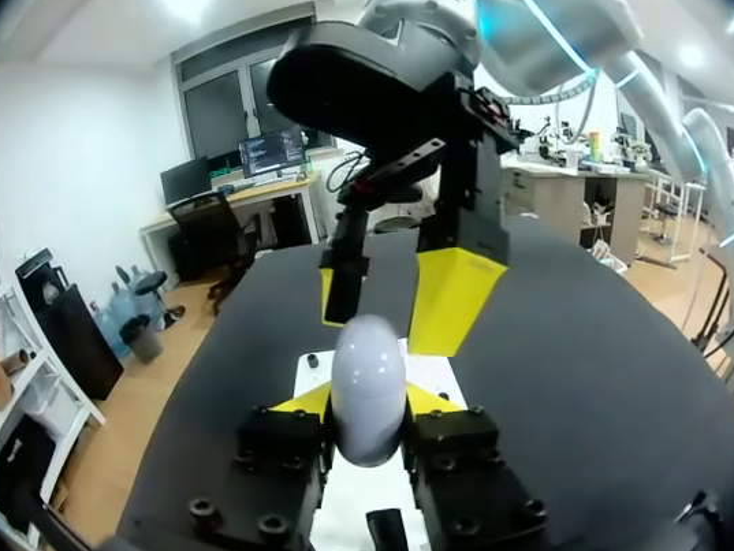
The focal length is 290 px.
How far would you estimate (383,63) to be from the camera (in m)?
0.11

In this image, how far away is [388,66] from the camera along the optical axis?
0.358ft

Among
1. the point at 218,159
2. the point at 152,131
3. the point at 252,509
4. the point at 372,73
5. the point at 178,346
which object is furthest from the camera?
the point at 218,159

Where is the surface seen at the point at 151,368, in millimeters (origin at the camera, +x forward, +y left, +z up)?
(1440, 1433, -617)

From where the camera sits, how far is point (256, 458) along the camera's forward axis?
0.195ft

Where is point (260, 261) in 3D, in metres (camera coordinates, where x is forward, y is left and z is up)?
(0.628, 0.244, 0.031)

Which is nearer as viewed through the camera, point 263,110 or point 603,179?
point 603,179

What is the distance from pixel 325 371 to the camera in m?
0.29

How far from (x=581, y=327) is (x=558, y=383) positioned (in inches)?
3.97

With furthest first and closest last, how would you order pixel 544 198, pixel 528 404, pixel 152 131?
pixel 152 131 → pixel 544 198 → pixel 528 404

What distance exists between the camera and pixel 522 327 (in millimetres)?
304

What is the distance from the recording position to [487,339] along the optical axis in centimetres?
30.0

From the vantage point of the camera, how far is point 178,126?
2.40 metres

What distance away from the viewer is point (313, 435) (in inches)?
2.60

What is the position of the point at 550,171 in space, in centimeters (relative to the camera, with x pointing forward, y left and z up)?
(120.6, -95.1, 54.0)

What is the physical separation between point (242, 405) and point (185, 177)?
275.7cm

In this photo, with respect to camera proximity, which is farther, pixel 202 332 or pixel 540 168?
pixel 202 332

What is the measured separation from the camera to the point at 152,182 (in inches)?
84.85

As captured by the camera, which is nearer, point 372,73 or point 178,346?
point 372,73

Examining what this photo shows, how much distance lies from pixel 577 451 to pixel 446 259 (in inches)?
8.62

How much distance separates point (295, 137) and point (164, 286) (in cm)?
192.6

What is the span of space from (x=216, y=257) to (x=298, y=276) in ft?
5.14

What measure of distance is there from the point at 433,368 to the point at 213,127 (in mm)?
3291
